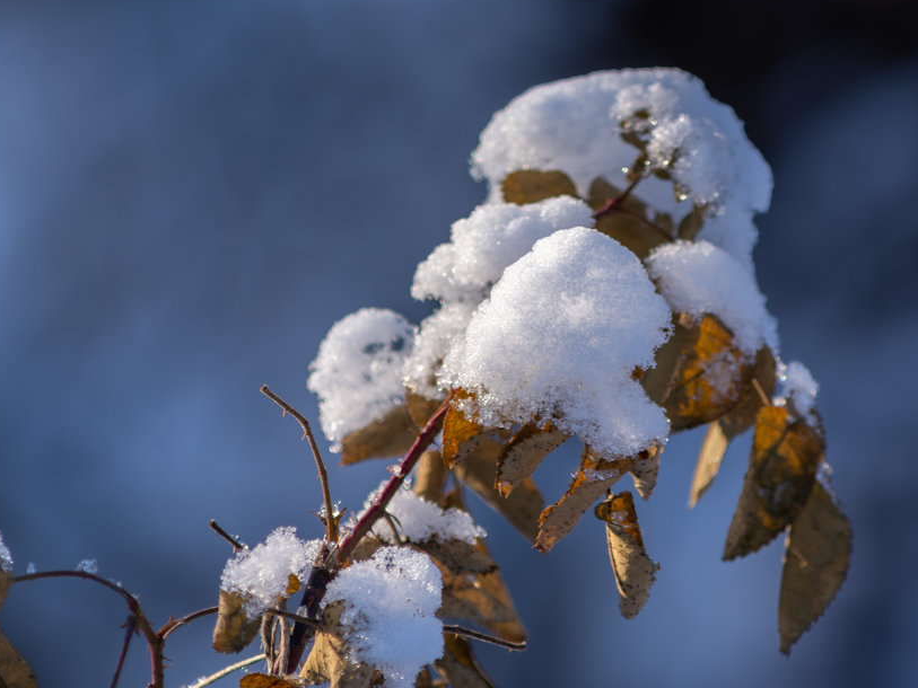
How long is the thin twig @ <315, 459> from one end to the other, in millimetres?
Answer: 28 millimetres.
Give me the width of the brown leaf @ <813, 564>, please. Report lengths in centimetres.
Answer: 1.2 centimetres.
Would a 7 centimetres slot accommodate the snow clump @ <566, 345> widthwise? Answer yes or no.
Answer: Yes.
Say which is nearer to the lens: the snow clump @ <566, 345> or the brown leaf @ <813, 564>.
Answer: The snow clump.
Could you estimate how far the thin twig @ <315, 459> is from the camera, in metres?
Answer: 0.146 metres.
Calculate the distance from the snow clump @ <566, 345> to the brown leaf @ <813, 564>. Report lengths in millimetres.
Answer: 75 millimetres.
